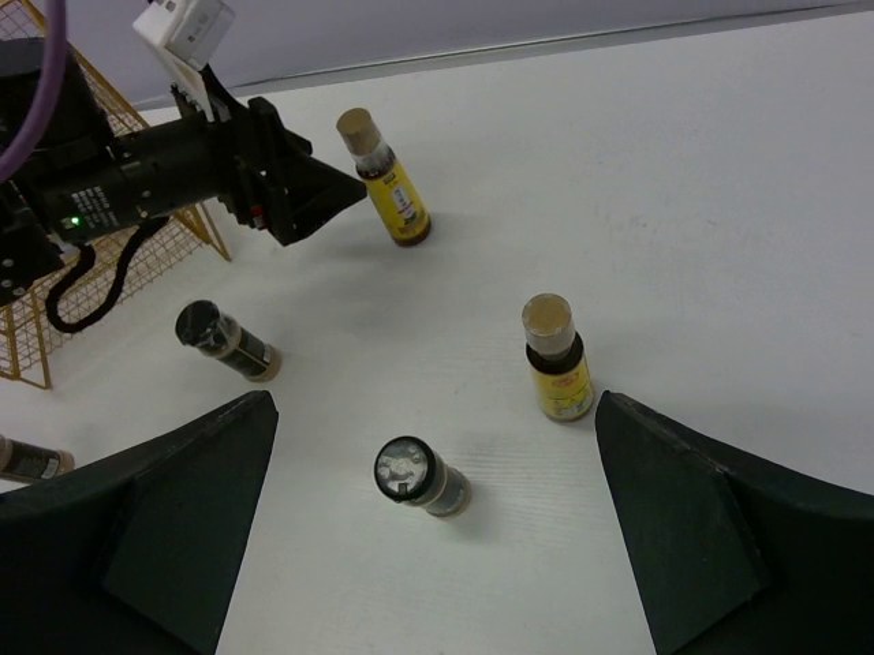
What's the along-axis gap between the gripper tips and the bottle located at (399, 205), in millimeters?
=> 321
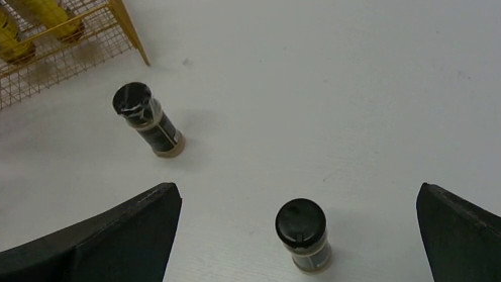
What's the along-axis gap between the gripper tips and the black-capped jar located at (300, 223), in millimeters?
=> 73
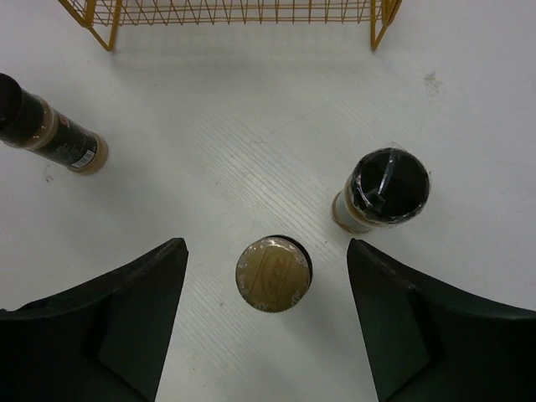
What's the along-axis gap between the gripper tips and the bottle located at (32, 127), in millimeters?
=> 93
